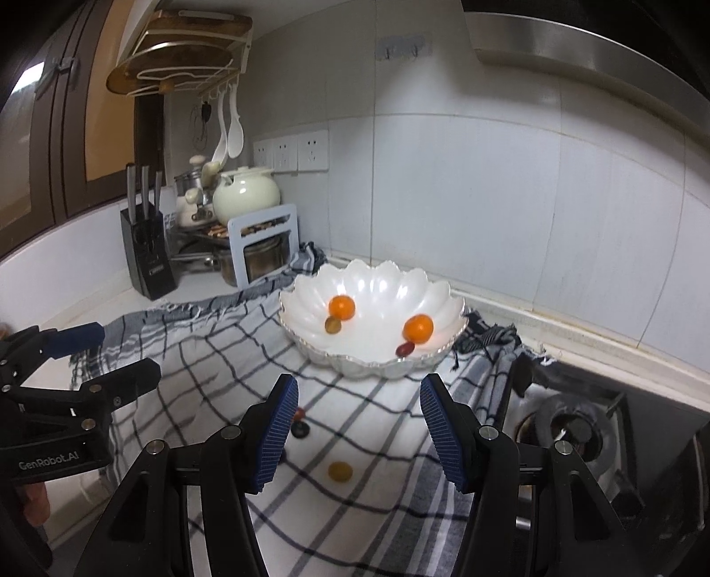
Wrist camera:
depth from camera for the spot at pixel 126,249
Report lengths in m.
0.493 metres

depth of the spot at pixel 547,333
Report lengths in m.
0.406 metres

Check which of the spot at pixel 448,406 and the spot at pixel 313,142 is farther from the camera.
The spot at pixel 313,142

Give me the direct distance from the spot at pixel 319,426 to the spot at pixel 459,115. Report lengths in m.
0.498 metres

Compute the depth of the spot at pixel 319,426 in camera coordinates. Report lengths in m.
0.288 metres

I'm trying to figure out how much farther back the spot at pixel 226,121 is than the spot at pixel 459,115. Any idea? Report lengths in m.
0.147 metres

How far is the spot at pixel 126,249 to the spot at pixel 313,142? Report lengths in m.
0.531 metres

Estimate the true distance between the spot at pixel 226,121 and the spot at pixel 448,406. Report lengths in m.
0.718 metres

